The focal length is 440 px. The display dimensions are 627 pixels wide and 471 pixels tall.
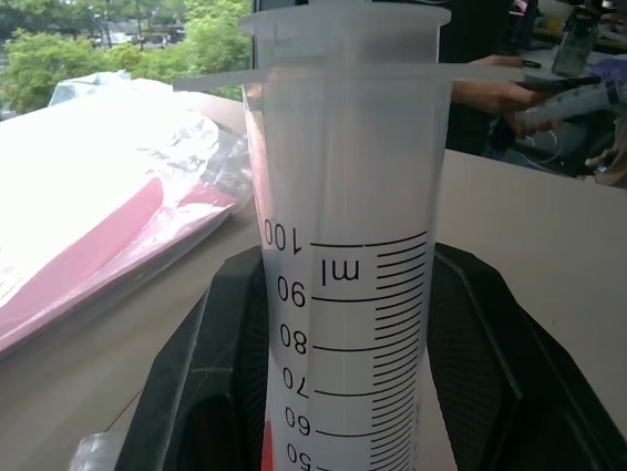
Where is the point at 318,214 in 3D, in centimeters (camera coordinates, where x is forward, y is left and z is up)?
(7.5, -0.1, 0.4)

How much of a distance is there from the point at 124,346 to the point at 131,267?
0.057 m

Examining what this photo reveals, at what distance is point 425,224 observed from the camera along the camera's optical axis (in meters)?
0.079

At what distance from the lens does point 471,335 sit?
70mm

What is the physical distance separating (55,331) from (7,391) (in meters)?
0.044

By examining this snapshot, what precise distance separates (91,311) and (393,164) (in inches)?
10.43

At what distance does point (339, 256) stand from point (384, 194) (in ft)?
0.044

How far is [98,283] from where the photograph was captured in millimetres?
271

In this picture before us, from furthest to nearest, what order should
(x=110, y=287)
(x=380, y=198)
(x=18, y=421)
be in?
(x=110, y=287)
(x=18, y=421)
(x=380, y=198)

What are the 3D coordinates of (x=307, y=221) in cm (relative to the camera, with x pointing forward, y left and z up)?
(7.6, 0.1, 0.2)

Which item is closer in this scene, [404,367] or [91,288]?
[404,367]

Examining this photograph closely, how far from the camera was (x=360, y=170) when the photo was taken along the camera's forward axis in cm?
7.3

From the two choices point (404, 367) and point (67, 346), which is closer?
point (404, 367)

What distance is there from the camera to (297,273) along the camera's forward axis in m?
0.081

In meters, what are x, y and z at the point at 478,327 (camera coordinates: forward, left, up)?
(0.067, -0.025, -0.014)

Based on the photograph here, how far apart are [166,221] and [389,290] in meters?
0.294

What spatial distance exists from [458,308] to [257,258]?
0.039m

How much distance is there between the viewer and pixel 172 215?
0.346 m

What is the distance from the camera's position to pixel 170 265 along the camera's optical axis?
0.324 metres

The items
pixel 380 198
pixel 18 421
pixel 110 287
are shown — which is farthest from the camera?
pixel 110 287

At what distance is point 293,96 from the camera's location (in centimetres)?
7.2

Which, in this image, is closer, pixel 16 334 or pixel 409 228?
pixel 409 228

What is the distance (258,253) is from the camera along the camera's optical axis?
92mm
